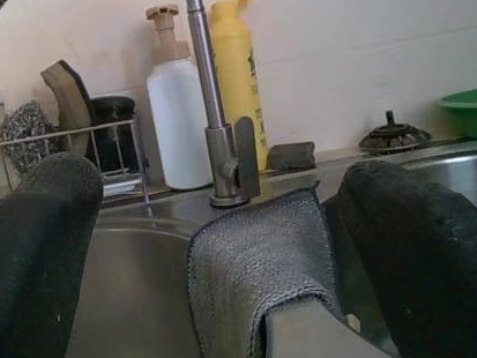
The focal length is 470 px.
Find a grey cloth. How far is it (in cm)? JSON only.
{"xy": [261, 259], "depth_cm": 30.7}
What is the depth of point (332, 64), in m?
0.547
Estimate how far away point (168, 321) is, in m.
0.408
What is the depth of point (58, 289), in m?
0.073
